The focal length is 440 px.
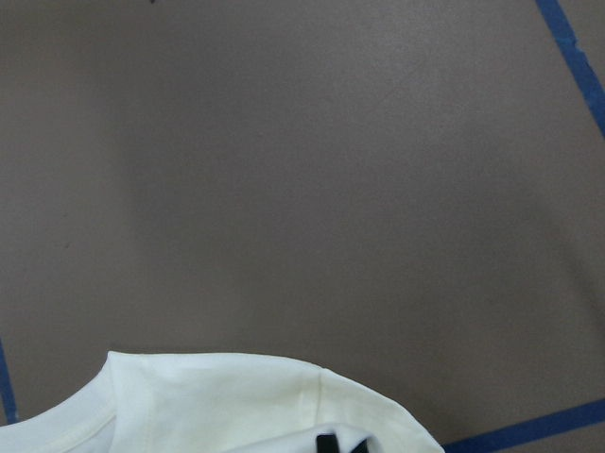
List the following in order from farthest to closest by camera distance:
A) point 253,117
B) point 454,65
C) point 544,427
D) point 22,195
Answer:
point 22,195
point 253,117
point 454,65
point 544,427

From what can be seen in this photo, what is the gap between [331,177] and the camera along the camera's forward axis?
256 millimetres

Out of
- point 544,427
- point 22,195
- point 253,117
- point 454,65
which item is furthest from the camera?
point 22,195

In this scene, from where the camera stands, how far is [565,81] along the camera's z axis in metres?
0.231

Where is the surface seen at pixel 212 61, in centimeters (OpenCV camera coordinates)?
(-5.9, -10.6, 28.4)

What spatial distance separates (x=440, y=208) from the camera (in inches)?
9.44

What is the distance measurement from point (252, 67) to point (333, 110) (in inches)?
2.40

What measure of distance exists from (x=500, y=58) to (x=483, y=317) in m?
0.142

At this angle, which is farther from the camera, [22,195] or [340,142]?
[22,195]

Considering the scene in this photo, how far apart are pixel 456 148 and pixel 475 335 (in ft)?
0.332

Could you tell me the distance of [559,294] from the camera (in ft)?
0.726

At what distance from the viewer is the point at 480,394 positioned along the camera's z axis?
0.225 metres

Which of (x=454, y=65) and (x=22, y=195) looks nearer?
(x=454, y=65)

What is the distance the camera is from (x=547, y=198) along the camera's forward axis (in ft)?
0.746

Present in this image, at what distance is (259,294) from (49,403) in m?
0.162

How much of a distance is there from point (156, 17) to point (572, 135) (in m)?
0.268

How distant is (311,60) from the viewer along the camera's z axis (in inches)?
10.52

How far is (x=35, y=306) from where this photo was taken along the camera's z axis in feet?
0.972

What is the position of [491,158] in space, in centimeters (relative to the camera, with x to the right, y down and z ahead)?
(10.1, -3.6, 23.6)

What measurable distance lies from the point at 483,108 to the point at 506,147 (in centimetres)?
2.5

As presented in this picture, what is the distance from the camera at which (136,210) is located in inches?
11.24

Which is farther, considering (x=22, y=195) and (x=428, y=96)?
(x=22, y=195)

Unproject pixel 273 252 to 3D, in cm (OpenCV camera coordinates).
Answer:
(-1.8, 1.6, 26.0)
